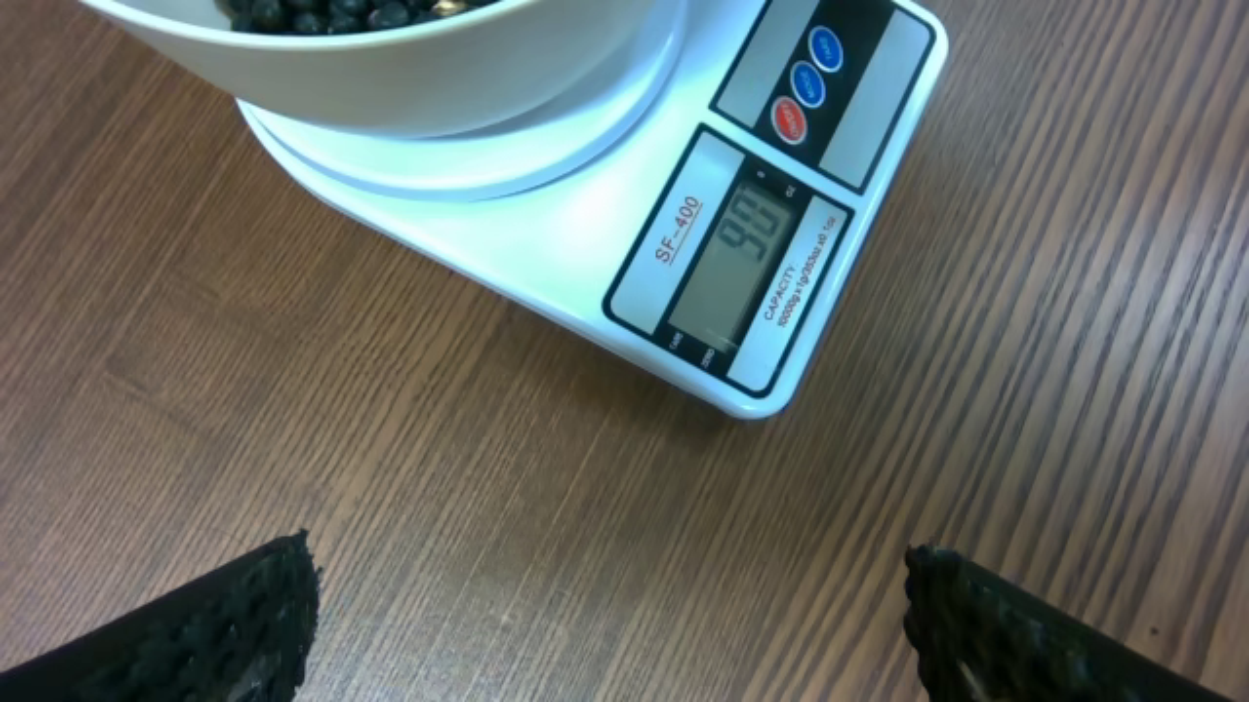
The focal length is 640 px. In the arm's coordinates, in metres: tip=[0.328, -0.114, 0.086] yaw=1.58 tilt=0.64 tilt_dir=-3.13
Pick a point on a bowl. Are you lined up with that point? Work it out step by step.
Bowl: at (451, 88)
Going straight down, the gripper lands at: (624, 524)
Offset right in the image ≈ -0.034 m
Offset up in the image ≈ 0.090 m
Image right, in the arm's axes = (cos(yaw), sin(yaw)) = (cos(1.58), sin(1.58)) = (-0.009, 1.000)
Image up, in the arm's axes = (-sin(yaw), cos(yaw)) = (-1.000, -0.009)
Move = offset right × image right + offset up × image up = -0.034 × (-0.009, 1.000) + 0.090 × (-1.000, -0.009) = (-0.090, -0.035) m
Goal = tip + move = (0.328, -0.114) + (-0.090, -0.035) = (0.238, -0.149) m
Distance to move = √((-0.090)² + (-0.035)²) = 0.097 m
Lined up (within 0.02 m)? 0.097 ≥ 0.02, so no
